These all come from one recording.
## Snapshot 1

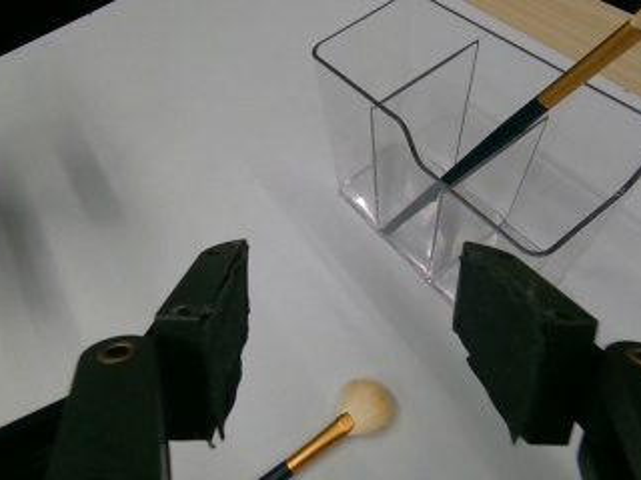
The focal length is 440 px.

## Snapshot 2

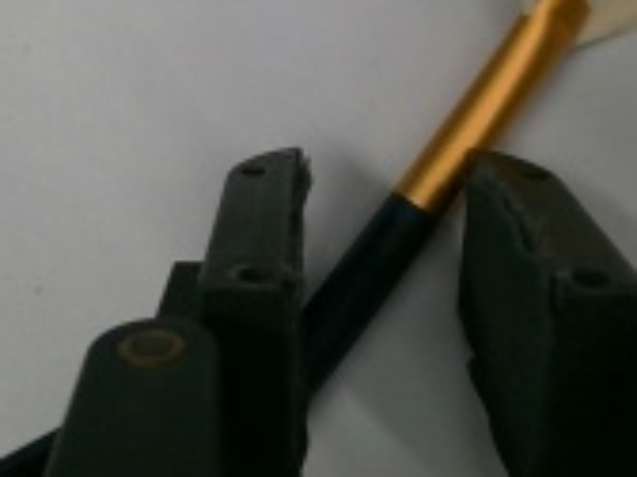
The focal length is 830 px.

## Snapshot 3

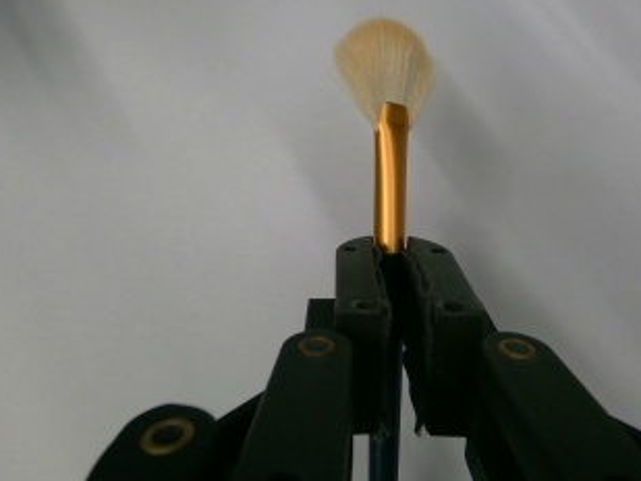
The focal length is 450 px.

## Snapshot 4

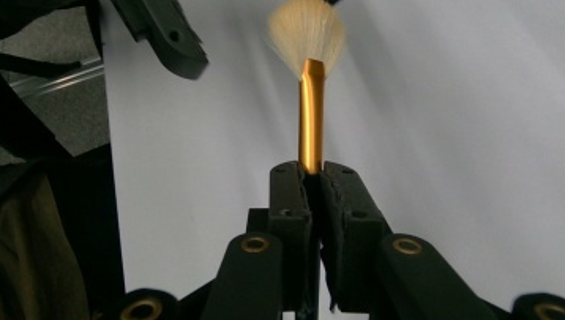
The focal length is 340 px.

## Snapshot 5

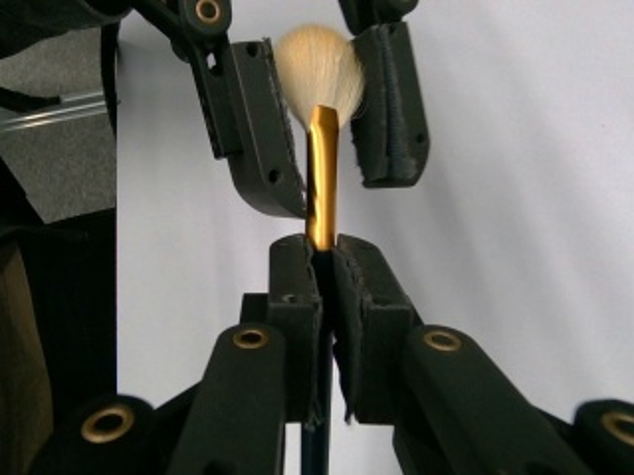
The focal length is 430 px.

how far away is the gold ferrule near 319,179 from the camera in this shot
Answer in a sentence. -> That's 9.2 cm.
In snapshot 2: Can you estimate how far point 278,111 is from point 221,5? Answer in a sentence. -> I'd say 1.8 cm.
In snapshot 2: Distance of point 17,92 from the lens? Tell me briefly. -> Around 11.7 cm.
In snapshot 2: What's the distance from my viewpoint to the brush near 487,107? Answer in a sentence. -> The camera is 10.8 cm from the brush near 487,107.
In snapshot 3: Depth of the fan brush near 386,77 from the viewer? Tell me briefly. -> Estimated at 9.0 cm.
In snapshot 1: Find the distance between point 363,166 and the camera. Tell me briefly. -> Close to 21.6 cm.
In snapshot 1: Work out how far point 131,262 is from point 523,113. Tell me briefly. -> 23.2 cm or so.
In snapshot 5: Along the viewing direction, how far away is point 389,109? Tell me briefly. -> Looks like 11.5 cm.
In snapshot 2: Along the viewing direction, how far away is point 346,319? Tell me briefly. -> Maybe 10.9 cm.
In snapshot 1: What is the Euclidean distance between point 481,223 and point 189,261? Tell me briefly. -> Roughly 17.8 cm in a straight line.
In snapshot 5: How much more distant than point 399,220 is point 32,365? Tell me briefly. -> 5.1 cm behind.
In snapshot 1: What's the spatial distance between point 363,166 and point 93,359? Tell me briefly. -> Approximately 17.0 cm.
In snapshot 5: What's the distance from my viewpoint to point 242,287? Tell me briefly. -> About 20.5 cm from the camera.
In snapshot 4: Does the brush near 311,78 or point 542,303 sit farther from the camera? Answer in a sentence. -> The brush near 311,78 is farther.
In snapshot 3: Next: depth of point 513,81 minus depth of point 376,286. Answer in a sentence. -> The gap is 6.8 cm.
